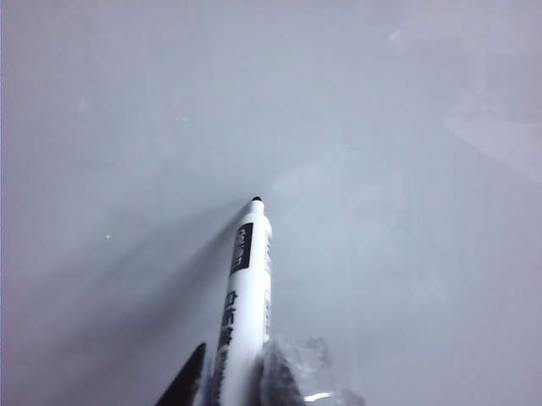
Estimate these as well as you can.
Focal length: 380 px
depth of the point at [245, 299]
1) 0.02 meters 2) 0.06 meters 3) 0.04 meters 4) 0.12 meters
4)
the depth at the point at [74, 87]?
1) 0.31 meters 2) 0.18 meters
2)
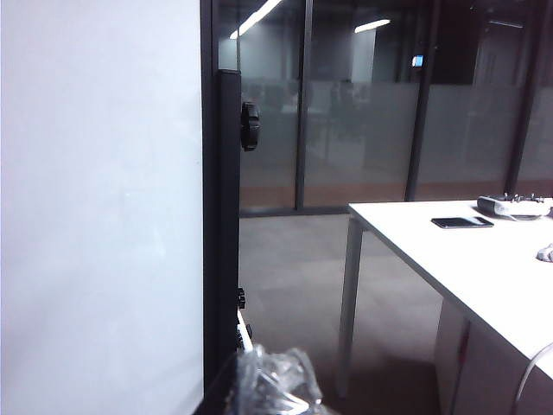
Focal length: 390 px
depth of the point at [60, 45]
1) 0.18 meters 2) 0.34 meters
2)
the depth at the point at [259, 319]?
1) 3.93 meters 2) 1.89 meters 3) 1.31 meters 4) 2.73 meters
2)
